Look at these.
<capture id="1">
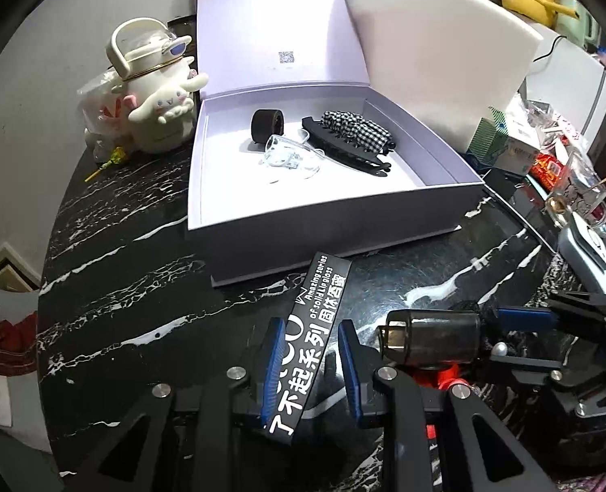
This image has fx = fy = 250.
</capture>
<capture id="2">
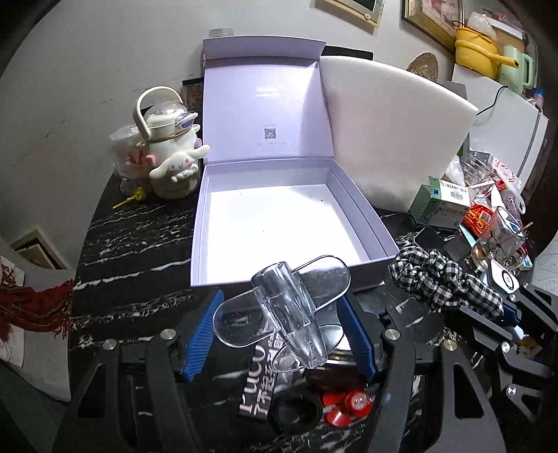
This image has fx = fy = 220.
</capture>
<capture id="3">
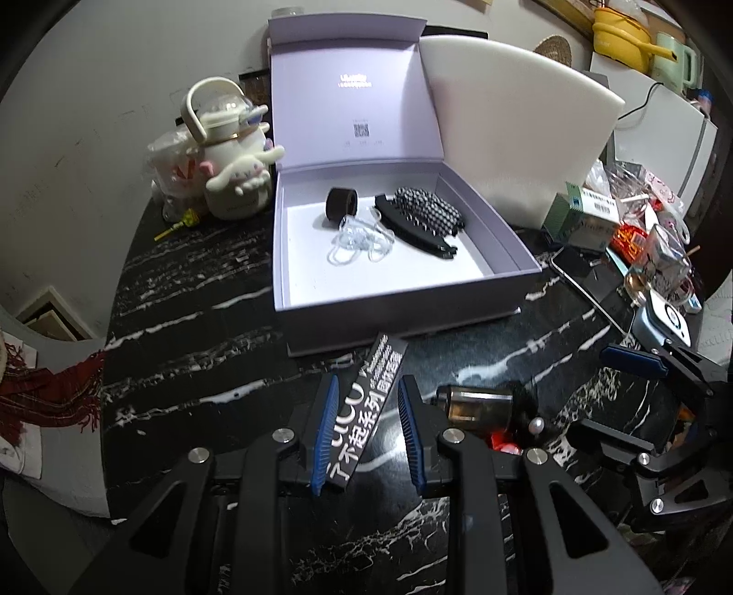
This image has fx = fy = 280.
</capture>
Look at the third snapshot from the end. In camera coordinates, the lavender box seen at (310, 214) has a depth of 5.5 inches.
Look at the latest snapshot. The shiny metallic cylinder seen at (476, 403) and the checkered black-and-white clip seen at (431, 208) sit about 9.5 inches from each other.
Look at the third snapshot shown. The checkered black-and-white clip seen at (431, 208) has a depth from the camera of 12.4 inches.
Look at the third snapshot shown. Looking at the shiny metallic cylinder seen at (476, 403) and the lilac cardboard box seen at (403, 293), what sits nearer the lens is the shiny metallic cylinder.
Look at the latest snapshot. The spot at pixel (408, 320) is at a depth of 8.6 inches.
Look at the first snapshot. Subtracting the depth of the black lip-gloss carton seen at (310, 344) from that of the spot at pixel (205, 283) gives 1.7 inches.
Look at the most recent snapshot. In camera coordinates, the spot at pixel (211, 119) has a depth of 8.8 inches.
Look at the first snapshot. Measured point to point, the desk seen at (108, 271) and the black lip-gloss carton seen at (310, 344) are 7.3 inches apart.
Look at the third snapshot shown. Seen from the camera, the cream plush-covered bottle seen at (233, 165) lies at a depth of 10.1 inches.
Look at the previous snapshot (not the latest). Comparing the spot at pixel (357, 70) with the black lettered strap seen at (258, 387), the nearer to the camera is the black lettered strap seen at (258, 387).
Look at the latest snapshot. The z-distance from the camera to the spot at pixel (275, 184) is 13.3 inches.
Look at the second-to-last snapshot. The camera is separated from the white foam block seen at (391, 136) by 10.9 inches.
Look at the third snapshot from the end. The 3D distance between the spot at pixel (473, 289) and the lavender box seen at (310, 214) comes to 5.8 inches.
